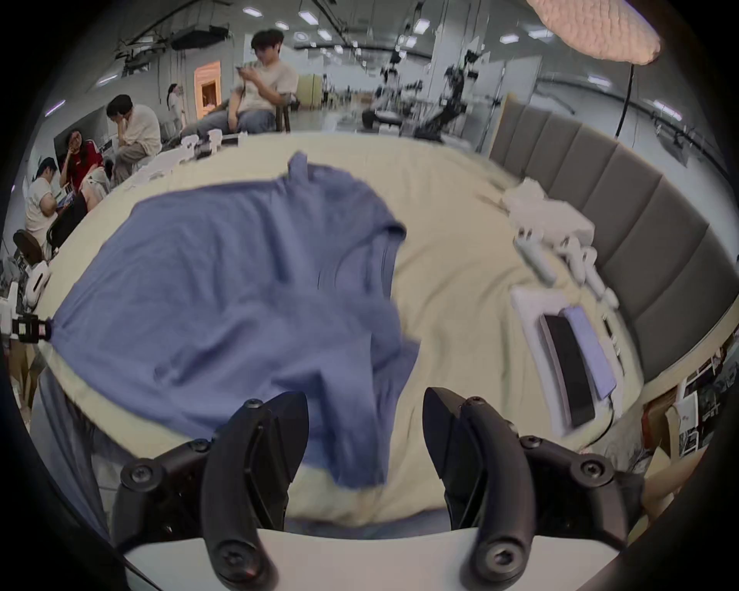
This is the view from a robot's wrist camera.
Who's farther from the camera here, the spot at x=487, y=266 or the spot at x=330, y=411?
spot at x=487, y=266
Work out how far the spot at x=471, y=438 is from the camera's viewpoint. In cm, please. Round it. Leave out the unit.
6
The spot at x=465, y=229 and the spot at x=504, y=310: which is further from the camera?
spot at x=465, y=229
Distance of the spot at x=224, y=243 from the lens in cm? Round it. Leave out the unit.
27
